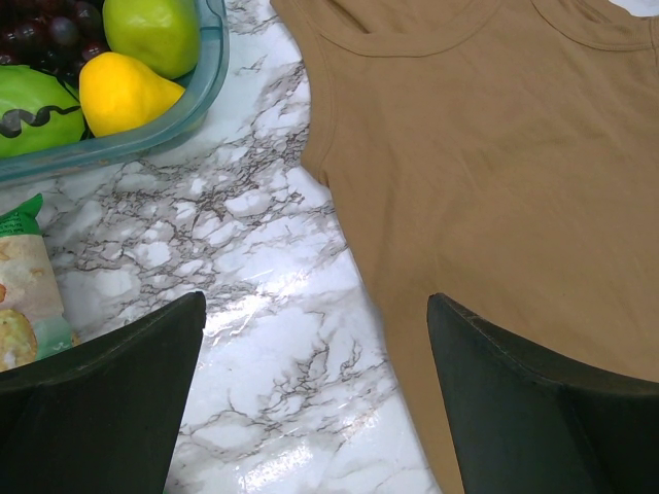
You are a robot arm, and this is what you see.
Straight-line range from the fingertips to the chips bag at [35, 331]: 23.4 centimetres.
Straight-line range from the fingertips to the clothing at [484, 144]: 28.0 centimetres.
